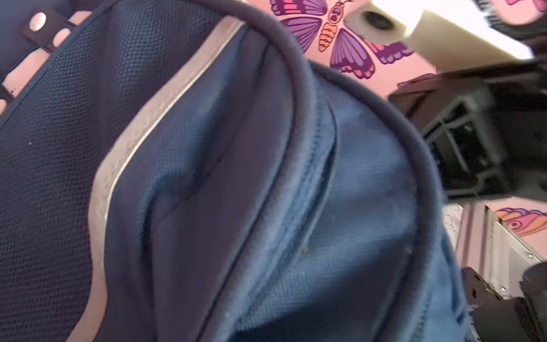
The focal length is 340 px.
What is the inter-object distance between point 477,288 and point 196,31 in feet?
1.926

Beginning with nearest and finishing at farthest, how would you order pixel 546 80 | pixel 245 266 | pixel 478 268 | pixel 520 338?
pixel 245 266, pixel 546 80, pixel 520 338, pixel 478 268

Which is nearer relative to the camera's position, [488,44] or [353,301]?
[353,301]

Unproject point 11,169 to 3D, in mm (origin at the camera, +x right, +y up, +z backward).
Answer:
(-108, 0, -117)

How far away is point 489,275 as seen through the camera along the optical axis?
63.3 centimetres

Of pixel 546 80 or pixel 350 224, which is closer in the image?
pixel 350 224

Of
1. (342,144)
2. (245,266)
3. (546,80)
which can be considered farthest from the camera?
(546,80)

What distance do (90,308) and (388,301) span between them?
91mm

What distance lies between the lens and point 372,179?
3.72 inches

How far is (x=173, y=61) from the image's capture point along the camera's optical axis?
0.355 ft

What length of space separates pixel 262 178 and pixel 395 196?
36 millimetres

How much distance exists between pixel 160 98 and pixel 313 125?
4.6 centimetres

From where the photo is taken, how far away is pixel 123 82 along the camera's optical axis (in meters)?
0.110

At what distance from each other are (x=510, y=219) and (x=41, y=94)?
0.835 metres

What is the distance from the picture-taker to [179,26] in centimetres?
10.9

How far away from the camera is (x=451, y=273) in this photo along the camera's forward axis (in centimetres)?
10.5

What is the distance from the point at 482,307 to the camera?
1.669 feet

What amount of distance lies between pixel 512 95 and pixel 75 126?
8.50 inches

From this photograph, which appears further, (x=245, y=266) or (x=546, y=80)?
(x=546, y=80)

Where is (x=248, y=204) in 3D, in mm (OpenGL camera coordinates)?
(-6, -7, -77)

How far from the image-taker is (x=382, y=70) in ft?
2.423

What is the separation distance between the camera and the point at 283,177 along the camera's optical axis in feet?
0.260

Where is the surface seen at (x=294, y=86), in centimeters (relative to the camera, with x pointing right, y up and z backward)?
(0.4, 2.0, -8.8)
